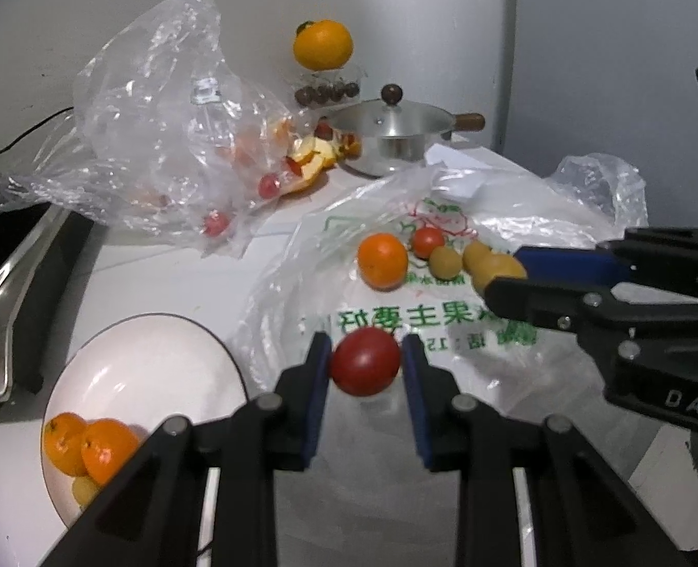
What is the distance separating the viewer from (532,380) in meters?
0.174

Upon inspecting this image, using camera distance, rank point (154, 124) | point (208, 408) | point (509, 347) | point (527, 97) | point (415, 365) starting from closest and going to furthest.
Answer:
point (415, 365), point (208, 408), point (509, 347), point (154, 124), point (527, 97)

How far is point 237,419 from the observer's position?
0.071 meters

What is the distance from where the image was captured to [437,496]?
0.441 feet

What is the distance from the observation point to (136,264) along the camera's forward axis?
0.292 meters

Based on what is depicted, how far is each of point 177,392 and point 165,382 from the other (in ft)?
0.046

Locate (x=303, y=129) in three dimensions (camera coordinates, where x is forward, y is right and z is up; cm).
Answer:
(40.9, -6.7, 21.8)

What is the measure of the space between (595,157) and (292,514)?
0.367 metres

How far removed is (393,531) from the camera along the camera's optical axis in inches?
4.85

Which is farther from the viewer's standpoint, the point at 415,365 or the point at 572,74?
the point at 572,74

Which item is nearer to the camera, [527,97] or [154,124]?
[154,124]

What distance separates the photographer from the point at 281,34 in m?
0.429

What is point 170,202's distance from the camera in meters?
0.278

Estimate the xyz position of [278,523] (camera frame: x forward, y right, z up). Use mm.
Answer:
(129, -39, -128)

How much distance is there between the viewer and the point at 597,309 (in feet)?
0.249

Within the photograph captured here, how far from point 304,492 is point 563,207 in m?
0.283

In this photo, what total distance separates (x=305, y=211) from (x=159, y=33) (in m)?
0.255

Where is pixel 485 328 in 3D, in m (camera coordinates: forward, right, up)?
(0.209, 0.097, -0.033)

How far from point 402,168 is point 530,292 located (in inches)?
11.33

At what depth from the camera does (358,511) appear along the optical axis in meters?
0.132

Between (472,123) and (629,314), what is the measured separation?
1.333 ft

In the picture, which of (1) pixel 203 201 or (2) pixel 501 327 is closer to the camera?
(2) pixel 501 327

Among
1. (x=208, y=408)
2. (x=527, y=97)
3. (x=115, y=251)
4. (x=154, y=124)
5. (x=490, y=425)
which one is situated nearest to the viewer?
(x=490, y=425)
